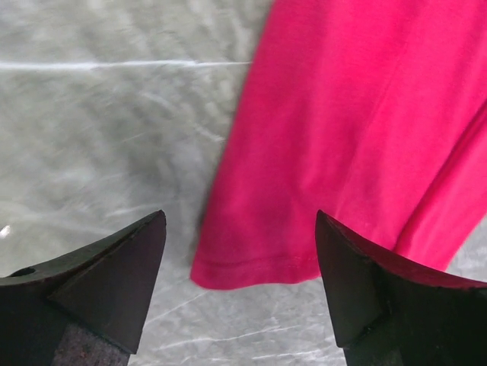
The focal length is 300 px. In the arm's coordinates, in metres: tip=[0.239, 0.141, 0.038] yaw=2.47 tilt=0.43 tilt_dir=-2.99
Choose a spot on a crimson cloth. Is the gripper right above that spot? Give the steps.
Crimson cloth: pixel (361, 126)
Where the gripper would land: (225, 188)
Error right in the picture: about 0.080 m
Error up in the picture: about 0.030 m
Picture right, in the arm's axes = (cos(yaw), sin(yaw)) = (cos(2.47), sin(2.47)) = (-0.783, 0.622)
Picture up, in the arm's axes = (-sin(yaw), cos(yaw)) = (-0.622, -0.783)
Move = error right * picture right + error up * picture up = 0.080 * (-0.783, 0.622) + 0.030 * (-0.622, -0.783) = (-0.081, 0.026) m
Goal = tip + move = (0.239, 0.141) + (-0.081, 0.026) = (0.158, 0.167) m
Length of the move = sqrt((-0.081)^2 + 0.026^2) = 0.085 m
Lined up (within 0.02 m)? 0.085 >= 0.02, so no
